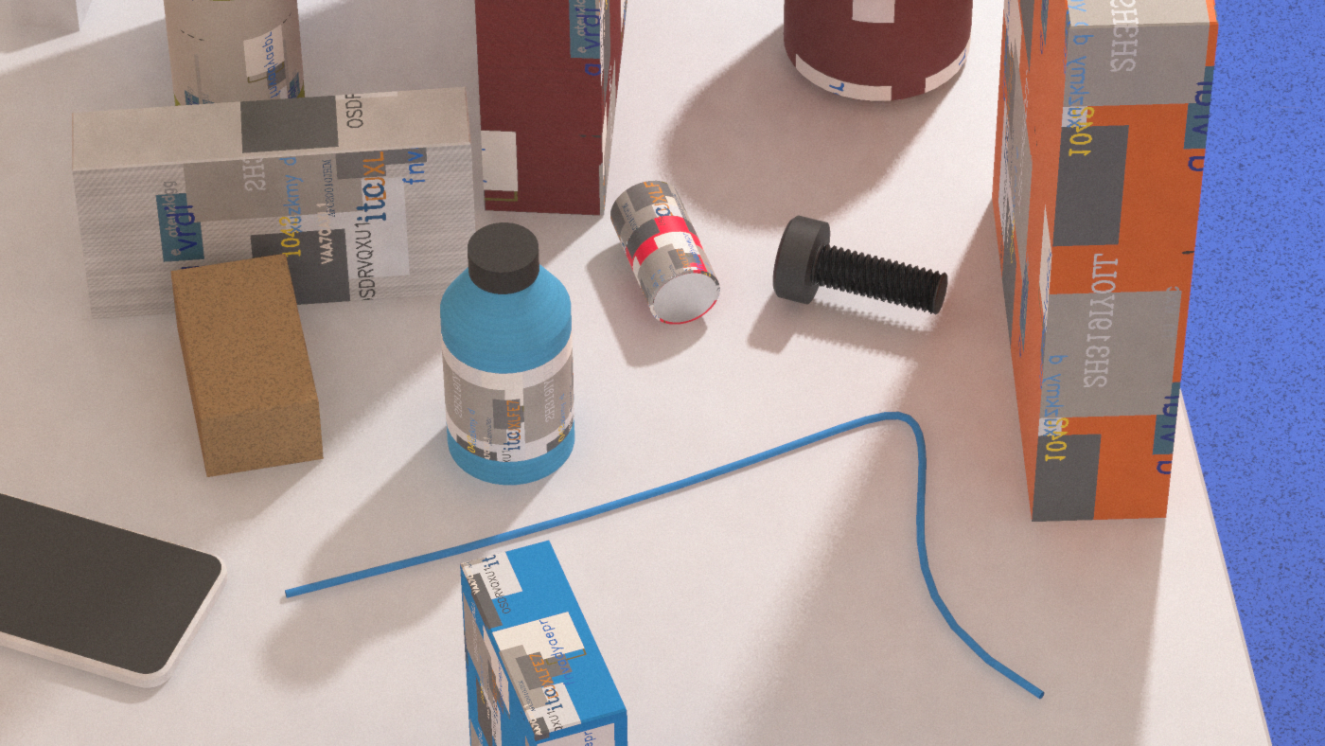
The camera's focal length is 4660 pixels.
(1) How far does the bolt @ (848, 271) lie from the point of view of this shot?
Solution: About 2.08 metres.
(2) If I'm looking through this camera, how far away is the box @ (274, 193)?
Solution: About 2.05 metres from the camera.
(3) For this image, determine the depth of the bottle @ (507, 361).
Solution: It's about 1.96 metres away.
(4) Camera distance of pixel (257, 524)?
Solution: About 2.01 metres.
